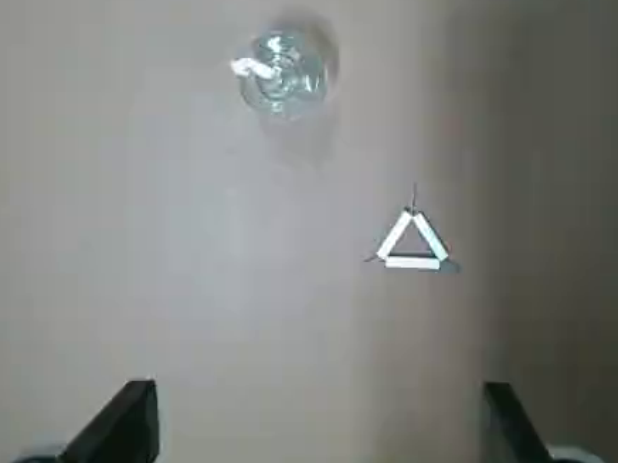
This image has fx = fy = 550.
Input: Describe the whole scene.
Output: A clear glass object with a white piece sticking out of it sits near the top of a plain greyish surface. Below it and to the right, three white tubes are joined in a triangle with wire ends at the corners. Two black gripper fingers show at the bottom, and the right side of the surface is in shadow.
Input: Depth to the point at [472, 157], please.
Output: Depth: 53.8 cm.
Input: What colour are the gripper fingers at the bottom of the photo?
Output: The gripper fingers are black.
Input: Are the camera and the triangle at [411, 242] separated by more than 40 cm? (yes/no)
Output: yes
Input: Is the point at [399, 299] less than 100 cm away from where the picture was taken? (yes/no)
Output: yes
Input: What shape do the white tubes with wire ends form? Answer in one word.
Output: Triangle
